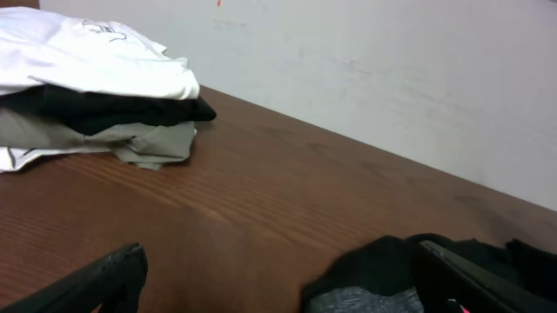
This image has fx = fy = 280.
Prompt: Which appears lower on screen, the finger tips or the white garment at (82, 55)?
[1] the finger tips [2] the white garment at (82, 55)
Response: 1

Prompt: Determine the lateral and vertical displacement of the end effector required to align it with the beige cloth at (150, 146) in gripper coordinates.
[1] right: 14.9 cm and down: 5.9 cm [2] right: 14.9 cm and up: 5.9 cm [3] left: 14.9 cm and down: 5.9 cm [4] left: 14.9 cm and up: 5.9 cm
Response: 3

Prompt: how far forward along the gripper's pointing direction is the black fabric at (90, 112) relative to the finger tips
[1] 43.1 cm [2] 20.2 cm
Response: 2

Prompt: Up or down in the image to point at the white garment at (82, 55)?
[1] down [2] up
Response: 2

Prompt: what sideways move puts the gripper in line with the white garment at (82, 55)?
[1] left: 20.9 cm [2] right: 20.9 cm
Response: 1

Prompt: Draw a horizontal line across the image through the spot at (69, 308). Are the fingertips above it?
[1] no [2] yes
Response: 2

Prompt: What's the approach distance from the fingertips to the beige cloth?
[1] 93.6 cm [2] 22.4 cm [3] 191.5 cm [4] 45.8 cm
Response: 2

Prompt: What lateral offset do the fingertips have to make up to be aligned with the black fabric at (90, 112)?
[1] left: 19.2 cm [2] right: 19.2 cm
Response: 1

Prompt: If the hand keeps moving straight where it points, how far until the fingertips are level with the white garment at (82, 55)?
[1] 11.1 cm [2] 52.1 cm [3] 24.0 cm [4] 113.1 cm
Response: 3

